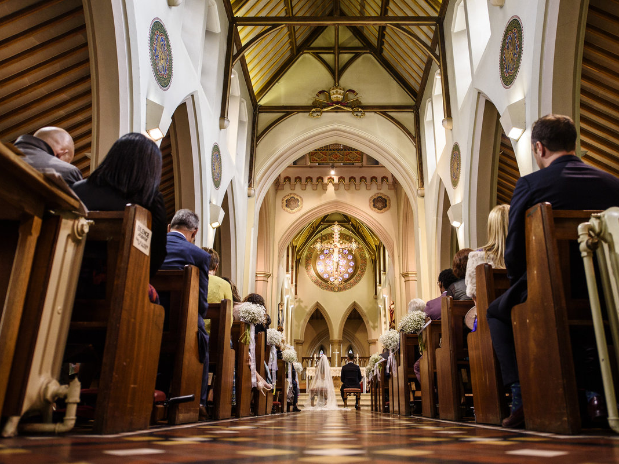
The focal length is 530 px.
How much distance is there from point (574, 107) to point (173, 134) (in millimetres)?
4628

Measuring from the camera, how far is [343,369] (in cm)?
1180

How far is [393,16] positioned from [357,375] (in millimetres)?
7531

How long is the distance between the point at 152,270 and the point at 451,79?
22.7 ft

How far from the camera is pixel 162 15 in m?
5.40

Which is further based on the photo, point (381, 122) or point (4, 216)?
point (381, 122)

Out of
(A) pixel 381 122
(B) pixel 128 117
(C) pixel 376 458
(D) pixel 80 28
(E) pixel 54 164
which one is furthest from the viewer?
(A) pixel 381 122

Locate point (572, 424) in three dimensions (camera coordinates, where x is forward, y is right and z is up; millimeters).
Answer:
(1547, 784, -574)

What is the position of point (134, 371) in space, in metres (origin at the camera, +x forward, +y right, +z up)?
(1.79, -0.59, -0.47)

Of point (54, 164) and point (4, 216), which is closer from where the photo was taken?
point (4, 216)

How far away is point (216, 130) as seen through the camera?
7.74m

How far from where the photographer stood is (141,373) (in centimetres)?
185

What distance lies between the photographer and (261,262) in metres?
14.0

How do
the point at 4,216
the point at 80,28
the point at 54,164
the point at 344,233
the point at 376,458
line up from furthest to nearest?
1. the point at 344,233
2. the point at 80,28
3. the point at 54,164
4. the point at 4,216
5. the point at 376,458

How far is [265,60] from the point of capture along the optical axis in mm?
10087

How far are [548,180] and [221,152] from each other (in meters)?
6.62

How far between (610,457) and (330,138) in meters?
10.4

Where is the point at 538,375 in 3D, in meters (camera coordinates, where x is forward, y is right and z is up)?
(1.76, 0.78, -0.49)

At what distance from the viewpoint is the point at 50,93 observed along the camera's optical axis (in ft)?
19.8

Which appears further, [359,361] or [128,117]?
[359,361]

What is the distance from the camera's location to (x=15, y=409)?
1.38 metres

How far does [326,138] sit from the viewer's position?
11081 millimetres

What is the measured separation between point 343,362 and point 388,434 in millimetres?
19927
